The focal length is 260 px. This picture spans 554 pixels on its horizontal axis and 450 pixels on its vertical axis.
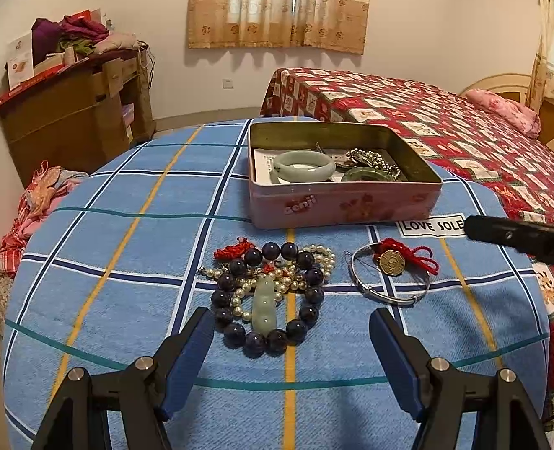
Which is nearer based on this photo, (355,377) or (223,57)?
(355,377)

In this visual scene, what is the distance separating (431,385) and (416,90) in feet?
5.153

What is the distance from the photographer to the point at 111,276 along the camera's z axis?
182mm

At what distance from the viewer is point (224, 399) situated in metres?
0.120

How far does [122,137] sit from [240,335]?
4.495ft

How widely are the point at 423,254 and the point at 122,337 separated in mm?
262

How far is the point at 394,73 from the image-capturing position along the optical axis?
208.0cm

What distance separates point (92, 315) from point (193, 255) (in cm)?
10.0

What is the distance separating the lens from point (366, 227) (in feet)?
0.795

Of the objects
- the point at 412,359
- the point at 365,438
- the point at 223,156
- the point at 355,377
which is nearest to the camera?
the point at 412,359

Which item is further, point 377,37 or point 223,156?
point 377,37

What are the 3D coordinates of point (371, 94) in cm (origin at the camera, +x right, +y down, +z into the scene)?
(32.1, -46.1, 77.7)

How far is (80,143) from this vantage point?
0.857 meters

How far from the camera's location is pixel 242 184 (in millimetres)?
290

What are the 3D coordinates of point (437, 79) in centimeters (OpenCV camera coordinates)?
(165.9, -159.1, 202.0)

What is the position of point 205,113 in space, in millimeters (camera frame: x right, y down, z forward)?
(-634, -983, 2055)

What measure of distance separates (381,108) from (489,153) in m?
0.327

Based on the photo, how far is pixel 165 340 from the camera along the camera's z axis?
8.4 cm

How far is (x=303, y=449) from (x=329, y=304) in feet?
0.340

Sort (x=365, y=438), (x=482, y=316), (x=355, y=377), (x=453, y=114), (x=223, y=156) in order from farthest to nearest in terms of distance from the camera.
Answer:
(x=453, y=114) > (x=223, y=156) > (x=482, y=316) > (x=355, y=377) > (x=365, y=438)

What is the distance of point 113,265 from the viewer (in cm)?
19.1

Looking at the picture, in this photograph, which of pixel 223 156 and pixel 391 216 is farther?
pixel 223 156

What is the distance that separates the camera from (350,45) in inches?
71.16
